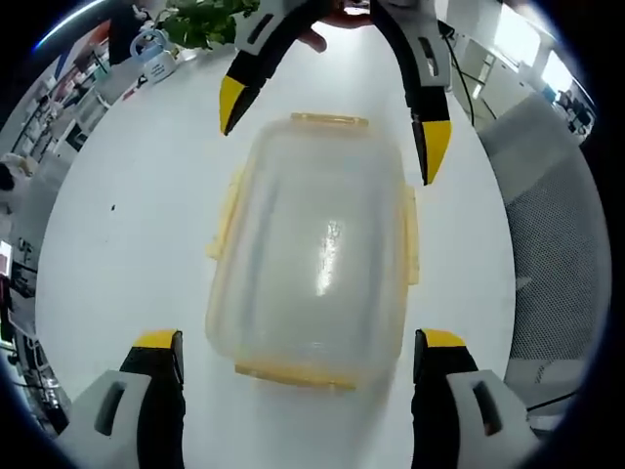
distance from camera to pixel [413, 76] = 0.084 meters
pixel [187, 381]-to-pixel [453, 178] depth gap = 0.057 meters
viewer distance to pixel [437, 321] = 0.153 meters
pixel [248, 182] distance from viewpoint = 0.215 meters
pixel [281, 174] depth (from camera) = 0.215 meters
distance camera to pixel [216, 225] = 0.201 meters
